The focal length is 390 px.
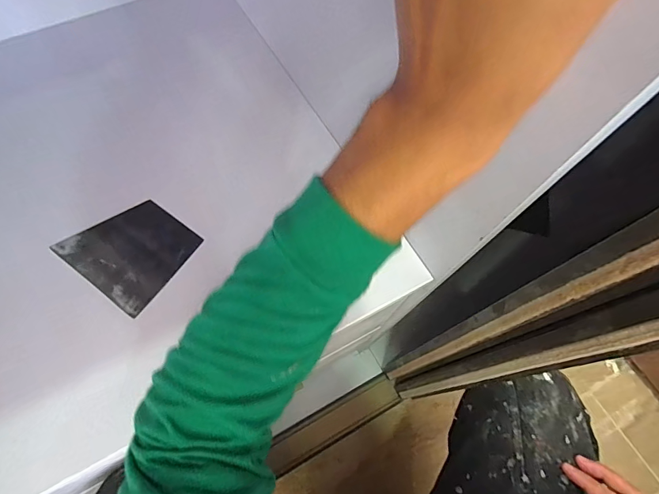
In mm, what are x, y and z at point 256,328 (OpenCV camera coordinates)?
(-40, 43, 206)

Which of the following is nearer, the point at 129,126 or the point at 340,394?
the point at 129,126

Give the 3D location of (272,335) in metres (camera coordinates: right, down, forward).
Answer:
(-0.031, 0.047, 0.207)

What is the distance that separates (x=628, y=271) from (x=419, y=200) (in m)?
0.137

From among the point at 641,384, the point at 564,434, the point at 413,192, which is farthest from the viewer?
the point at 641,384

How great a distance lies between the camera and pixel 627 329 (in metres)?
0.255

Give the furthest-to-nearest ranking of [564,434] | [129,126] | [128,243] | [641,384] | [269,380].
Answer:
[641,384] > [564,434] > [129,126] > [128,243] > [269,380]

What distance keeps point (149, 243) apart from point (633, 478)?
1.052 meters

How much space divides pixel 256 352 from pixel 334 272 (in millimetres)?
63

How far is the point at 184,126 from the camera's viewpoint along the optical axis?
443 millimetres

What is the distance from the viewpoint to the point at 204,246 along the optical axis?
383 millimetres

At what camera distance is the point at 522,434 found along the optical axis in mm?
481

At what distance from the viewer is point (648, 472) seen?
860 mm

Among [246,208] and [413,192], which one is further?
[246,208]

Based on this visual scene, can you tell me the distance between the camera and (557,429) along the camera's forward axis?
0.483 metres

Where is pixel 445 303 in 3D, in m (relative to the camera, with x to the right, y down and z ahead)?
(0.243, 0.120, 0.869)

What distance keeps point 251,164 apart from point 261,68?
0.136m

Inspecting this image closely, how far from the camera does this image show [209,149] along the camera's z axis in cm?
43.5

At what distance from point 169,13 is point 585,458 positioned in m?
0.739

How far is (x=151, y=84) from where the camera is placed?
461 millimetres

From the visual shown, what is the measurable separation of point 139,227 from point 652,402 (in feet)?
3.547

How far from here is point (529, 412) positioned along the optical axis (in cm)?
48.9

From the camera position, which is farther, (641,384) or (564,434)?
(641,384)
